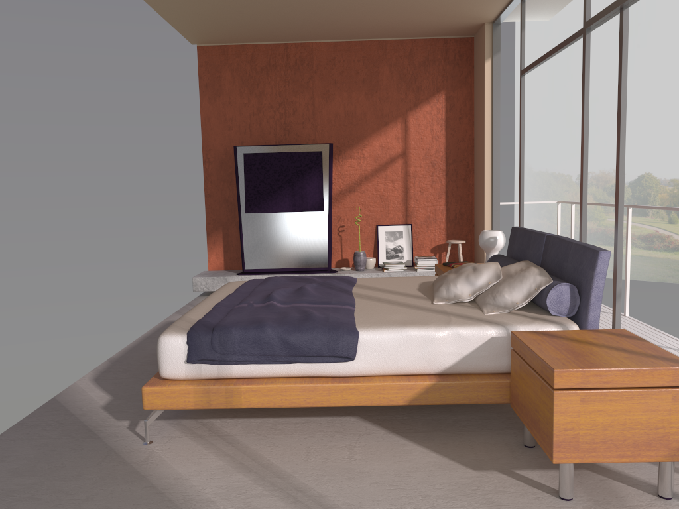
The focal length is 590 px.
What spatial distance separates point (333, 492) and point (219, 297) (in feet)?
6.24

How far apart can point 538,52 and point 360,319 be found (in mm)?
22999

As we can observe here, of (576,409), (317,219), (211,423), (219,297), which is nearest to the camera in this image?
(576,409)

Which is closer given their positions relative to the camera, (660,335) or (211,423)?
(211,423)

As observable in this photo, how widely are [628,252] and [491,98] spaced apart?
8.36ft

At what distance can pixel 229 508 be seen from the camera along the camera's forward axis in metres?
2.41

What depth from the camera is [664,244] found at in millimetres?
20999

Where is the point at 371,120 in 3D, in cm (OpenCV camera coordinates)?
(41, -171, 749)

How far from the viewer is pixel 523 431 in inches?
115

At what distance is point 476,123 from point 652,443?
18.3 feet

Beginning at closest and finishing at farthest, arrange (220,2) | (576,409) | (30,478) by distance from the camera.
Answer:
(576,409), (30,478), (220,2)

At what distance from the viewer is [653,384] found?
90.5 inches

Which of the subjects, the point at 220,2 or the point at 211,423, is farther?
the point at 220,2

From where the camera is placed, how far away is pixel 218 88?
295 inches

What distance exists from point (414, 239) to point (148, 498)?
18.3ft

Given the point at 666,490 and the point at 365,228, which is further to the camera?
the point at 365,228

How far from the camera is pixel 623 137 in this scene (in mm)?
3763

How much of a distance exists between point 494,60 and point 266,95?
111 inches

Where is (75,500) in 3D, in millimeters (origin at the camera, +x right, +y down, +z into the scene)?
(-1125, 1049, 2503)

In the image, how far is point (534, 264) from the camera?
3.63 meters

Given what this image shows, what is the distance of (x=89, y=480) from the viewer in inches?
105

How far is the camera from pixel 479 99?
23.4 feet

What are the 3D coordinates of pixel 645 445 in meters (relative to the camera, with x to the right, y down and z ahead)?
(1.21, 0.76, 2.33)
